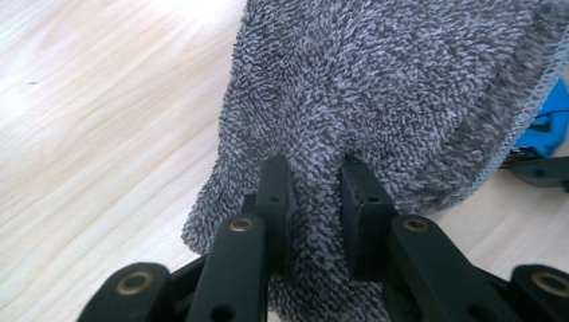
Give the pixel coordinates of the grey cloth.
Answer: x=395, y=94
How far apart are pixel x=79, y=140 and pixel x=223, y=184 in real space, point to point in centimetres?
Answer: 11.2cm
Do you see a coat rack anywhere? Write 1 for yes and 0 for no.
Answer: 0
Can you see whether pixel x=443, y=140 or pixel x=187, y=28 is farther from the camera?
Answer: pixel x=187, y=28
